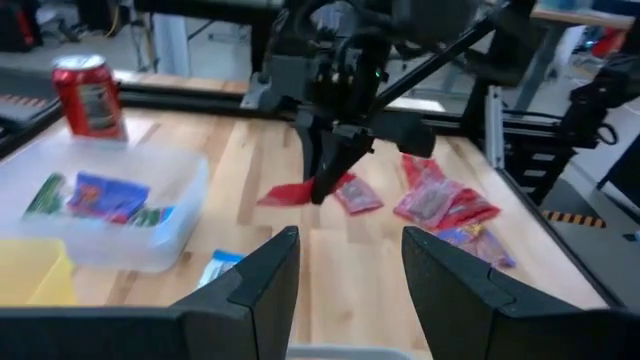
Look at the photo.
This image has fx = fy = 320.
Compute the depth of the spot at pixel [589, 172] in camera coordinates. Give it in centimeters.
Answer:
That's 239.4 cm.
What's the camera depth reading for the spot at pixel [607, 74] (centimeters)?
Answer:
It's 57.6 cm away.
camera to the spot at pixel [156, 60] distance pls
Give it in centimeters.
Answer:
I'd estimate 105.6 cm.
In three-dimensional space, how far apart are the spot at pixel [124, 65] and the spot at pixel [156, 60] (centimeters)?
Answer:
I get 254.6 cm.
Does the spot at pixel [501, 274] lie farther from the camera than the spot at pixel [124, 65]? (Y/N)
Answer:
N
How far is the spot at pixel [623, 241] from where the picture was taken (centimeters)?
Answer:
177.5 cm from the camera.
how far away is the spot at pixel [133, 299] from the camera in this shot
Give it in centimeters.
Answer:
The depth is 28.5 cm.
